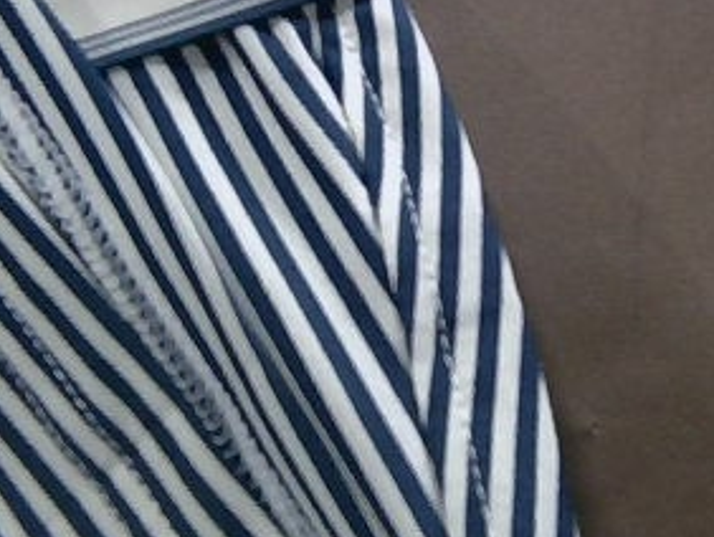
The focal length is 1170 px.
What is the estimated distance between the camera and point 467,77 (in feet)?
0.622

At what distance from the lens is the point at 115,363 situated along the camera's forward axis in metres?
0.189

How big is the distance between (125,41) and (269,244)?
0.042 metres

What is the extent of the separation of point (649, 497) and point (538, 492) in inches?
0.72

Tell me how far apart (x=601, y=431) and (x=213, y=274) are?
0.212 ft

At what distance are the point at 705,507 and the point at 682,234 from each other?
4.2cm

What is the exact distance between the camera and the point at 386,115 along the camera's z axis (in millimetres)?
186

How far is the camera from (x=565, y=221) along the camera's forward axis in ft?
0.603

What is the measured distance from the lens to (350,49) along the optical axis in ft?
0.621

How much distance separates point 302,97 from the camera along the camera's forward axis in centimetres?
18.6

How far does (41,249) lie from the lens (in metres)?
0.192

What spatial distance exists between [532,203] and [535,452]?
0.129ft

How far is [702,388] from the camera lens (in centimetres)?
17.7

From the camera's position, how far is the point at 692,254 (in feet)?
0.590

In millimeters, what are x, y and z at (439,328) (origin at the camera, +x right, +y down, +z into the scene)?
(13, 9, 182)

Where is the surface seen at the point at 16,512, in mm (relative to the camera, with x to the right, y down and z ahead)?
(-53, 38, 189)

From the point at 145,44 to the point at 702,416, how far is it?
0.106 meters

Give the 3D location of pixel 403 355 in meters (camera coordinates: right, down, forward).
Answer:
(0.007, 0.014, 0.182)
